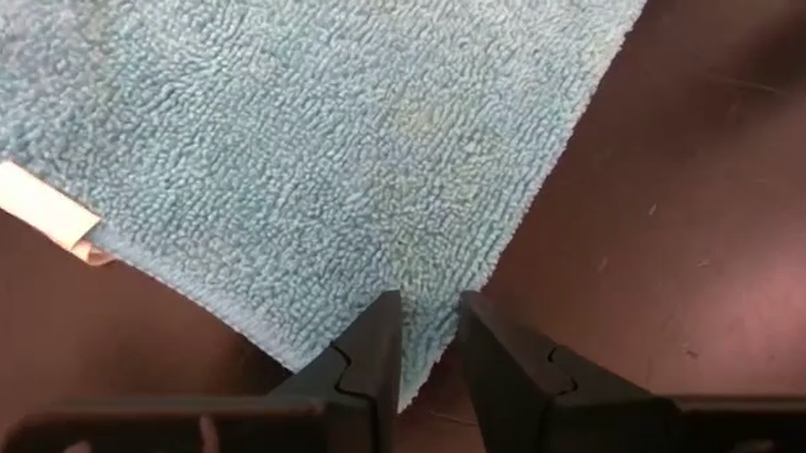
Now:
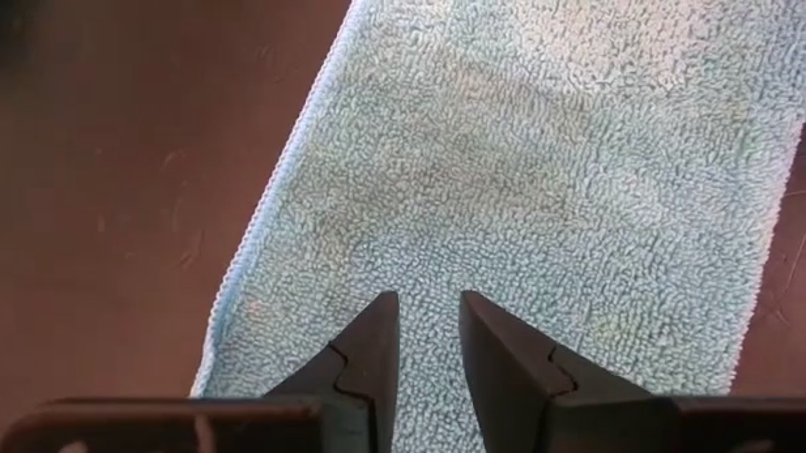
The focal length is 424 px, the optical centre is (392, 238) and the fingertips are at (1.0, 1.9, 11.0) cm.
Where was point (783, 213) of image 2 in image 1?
[626, 44]
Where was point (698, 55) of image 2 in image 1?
out of view
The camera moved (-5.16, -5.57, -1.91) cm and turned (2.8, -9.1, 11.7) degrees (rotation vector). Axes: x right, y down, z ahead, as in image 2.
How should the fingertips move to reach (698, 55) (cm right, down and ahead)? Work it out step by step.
Match in image 1: out of view, so can't triangulate
Depth by eye ≈ 14.5 cm
Right of the camera ≈ 10.6 cm
Down from the camera ≈ -6.4 cm
Offset = (right, down, depth) − fingertips = (10.6, -6.4, 14.5) − (1.0, 1.9, 11.0) = (9.6, -8.3, 3.5) cm
Between the fingers? no
